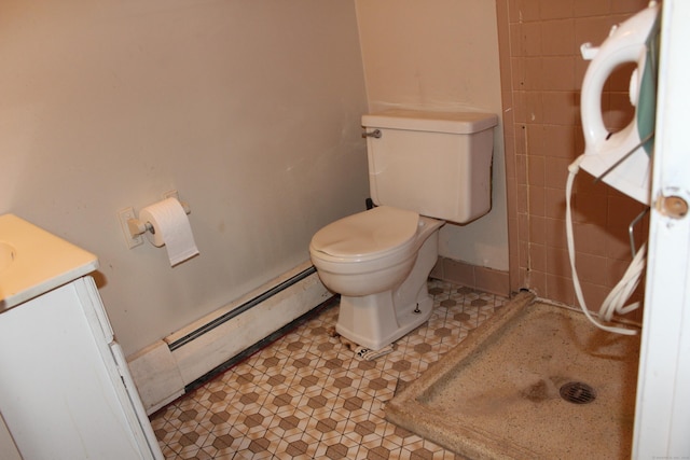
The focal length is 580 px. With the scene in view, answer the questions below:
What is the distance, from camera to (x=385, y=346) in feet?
7.11

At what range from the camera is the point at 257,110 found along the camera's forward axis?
2.17 metres

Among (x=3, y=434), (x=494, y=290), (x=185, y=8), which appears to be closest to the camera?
(x=3, y=434)

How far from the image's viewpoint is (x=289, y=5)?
2.20 meters

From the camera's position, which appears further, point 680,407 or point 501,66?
point 501,66

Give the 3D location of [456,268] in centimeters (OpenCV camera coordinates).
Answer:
(49, 17, 253)

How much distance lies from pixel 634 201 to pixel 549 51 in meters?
0.57

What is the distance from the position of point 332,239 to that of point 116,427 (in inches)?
40.1

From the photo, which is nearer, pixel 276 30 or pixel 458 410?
pixel 458 410

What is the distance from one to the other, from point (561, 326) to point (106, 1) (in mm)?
1884

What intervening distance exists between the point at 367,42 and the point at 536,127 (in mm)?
834

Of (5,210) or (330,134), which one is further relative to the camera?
(330,134)

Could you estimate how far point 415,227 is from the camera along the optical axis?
2121 millimetres

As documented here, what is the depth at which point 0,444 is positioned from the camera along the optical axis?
106cm

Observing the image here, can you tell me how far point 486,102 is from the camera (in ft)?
7.03

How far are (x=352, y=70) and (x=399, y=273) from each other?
0.95 metres

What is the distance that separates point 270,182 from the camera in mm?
2264

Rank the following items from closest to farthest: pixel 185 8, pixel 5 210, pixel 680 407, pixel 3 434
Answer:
pixel 680 407 → pixel 3 434 → pixel 5 210 → pixel 185 8

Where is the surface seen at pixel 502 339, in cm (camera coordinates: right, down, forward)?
(58, 40, 211)

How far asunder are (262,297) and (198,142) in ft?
2.15

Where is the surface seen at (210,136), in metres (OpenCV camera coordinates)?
(-0.48, -0.33, 2.05)

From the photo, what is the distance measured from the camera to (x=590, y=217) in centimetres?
201

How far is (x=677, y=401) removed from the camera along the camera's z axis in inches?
28.2
